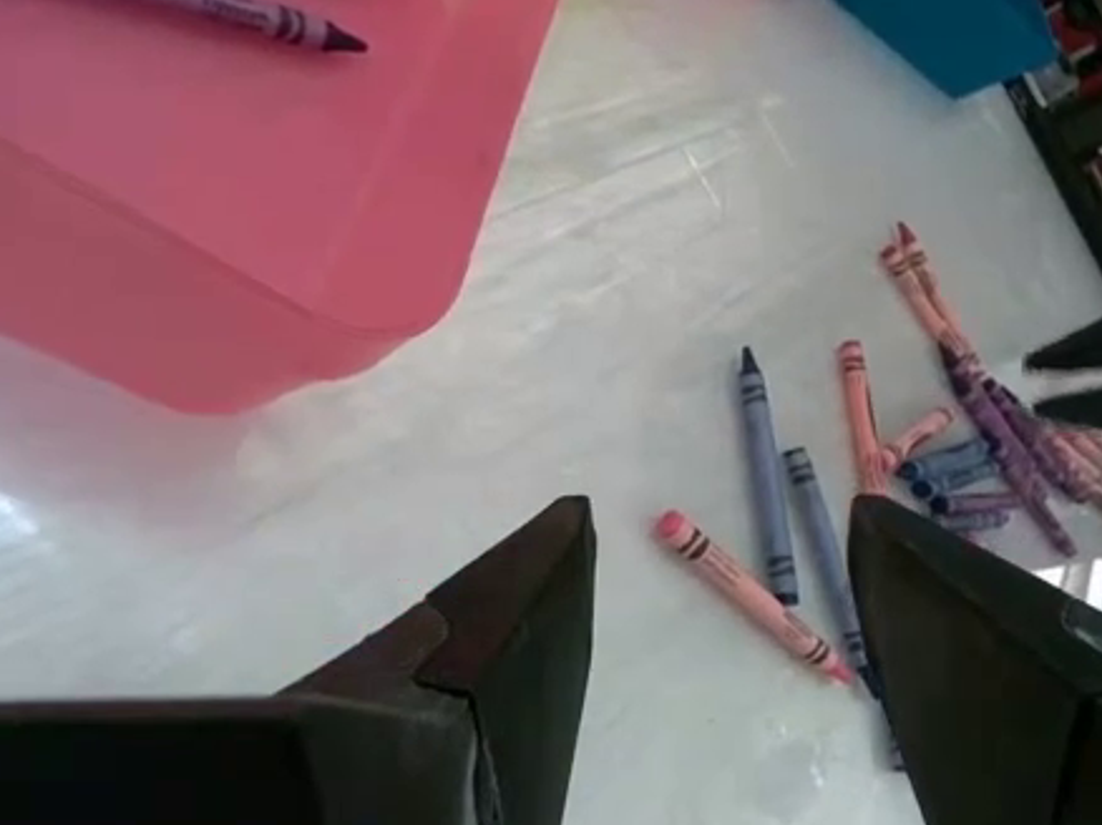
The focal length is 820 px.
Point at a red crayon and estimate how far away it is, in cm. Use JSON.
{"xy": [680, 534], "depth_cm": 24.3}
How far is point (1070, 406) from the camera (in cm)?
41.3
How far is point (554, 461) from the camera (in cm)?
22.8
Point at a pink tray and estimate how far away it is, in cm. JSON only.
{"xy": [177, 194], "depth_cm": 17.6}
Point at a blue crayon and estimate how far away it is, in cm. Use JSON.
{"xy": [753, 388], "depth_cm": 29.5}
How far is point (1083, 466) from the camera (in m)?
0.518
